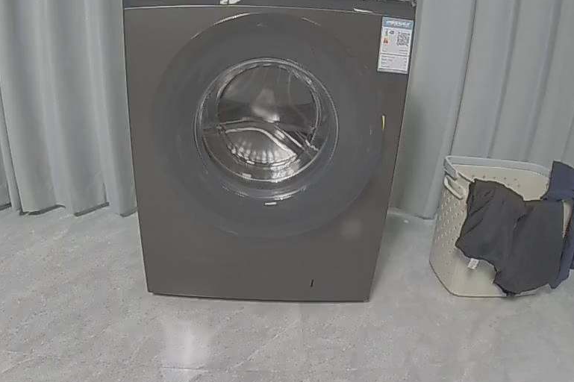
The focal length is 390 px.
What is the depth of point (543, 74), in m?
1.227
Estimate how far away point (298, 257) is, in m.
0.947
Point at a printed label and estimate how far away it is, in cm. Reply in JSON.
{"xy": [396, 31], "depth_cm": 71.2}
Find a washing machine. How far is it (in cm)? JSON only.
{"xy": [267, 55], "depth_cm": 74.8}
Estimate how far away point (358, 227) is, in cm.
90.7
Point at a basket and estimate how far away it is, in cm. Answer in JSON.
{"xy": [466, 278], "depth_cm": 100.9}
